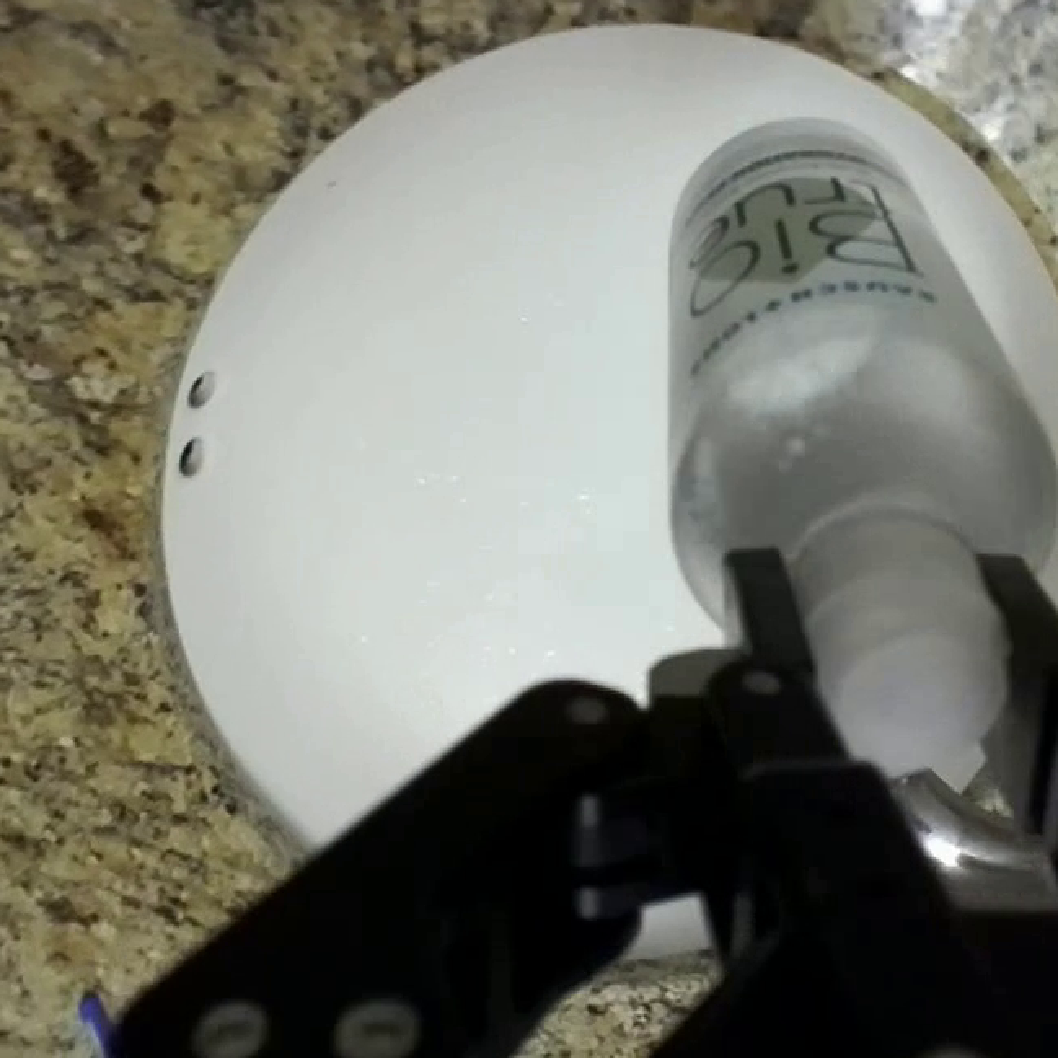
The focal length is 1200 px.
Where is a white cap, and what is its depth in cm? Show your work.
Position in the image: (903, 621)
Edge pixels: (876, 513), (937, 767)
Size in the image = sqrt((937 - 876)^2 + (767 - 513)^2) = 261 px
Real size ≈ 3.2 cm
Depth = focal length * real size / size in the image = 1200 * 3.2 / 261 = 14.7 cm
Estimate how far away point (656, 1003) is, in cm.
54.9
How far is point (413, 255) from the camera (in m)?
0.390
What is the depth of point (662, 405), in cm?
41.3
